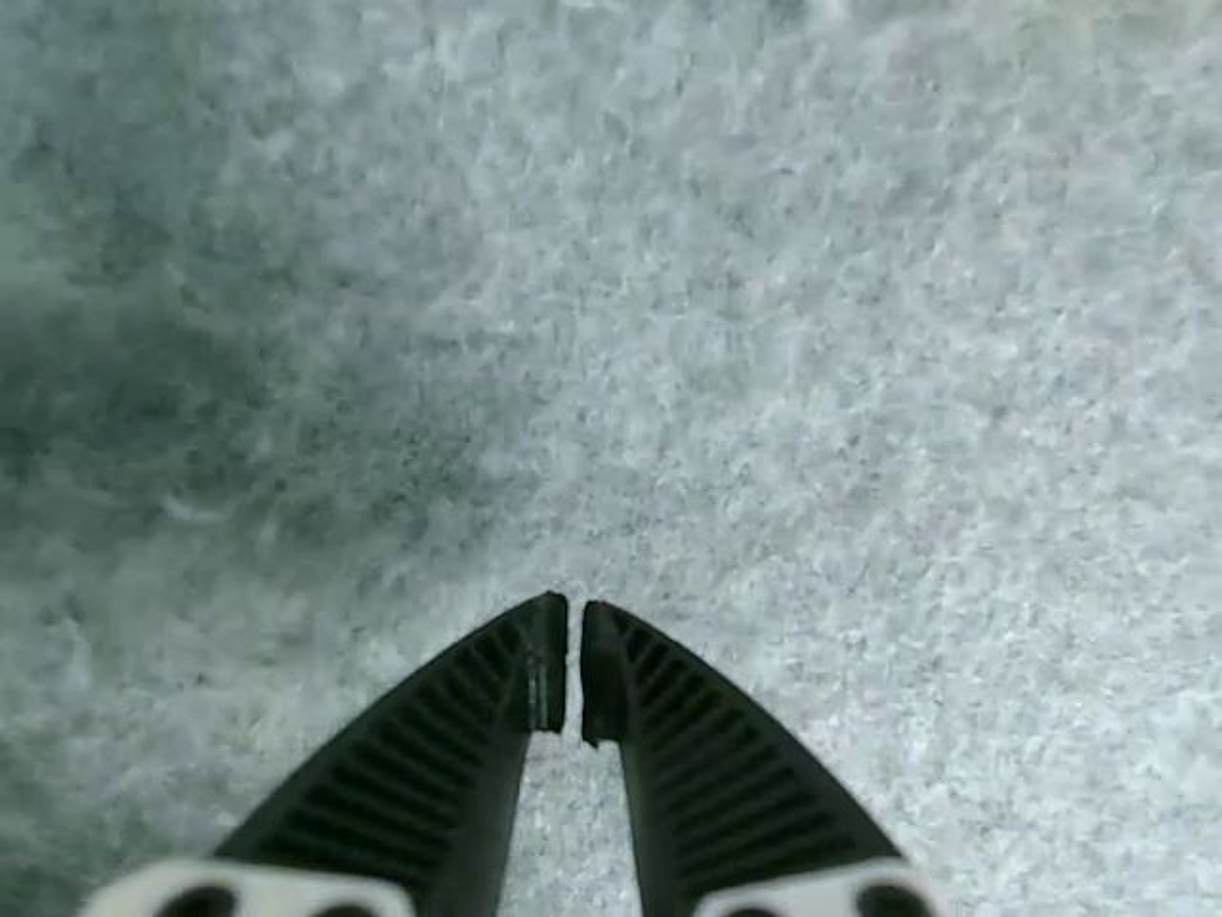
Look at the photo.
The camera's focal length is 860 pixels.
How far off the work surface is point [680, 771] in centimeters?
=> 6.6
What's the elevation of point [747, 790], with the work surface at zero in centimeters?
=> 7.0
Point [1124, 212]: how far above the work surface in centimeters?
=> 0.0
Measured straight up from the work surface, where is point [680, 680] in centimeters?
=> 5.0
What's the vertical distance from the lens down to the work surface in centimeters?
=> 15.5
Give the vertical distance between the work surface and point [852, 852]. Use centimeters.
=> 7.9
